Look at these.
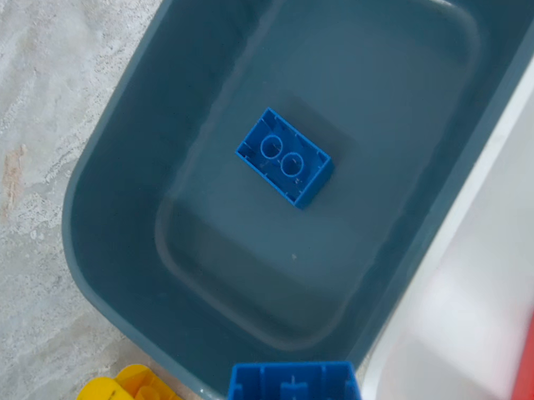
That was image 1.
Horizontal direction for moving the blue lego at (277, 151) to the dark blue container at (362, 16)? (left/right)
Right.
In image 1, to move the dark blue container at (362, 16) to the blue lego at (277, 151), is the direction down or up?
Down.
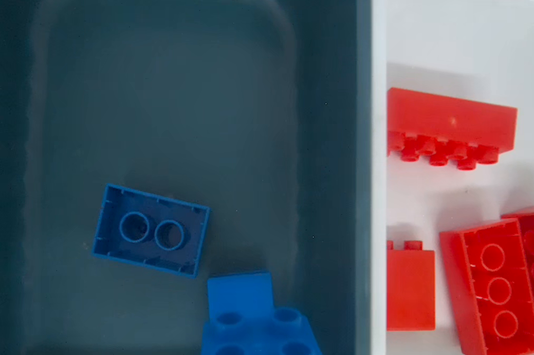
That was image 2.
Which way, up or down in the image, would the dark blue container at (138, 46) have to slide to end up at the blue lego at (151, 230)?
Down.
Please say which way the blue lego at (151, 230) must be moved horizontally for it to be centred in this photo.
Right.
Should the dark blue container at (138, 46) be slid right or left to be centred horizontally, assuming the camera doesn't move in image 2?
Right.
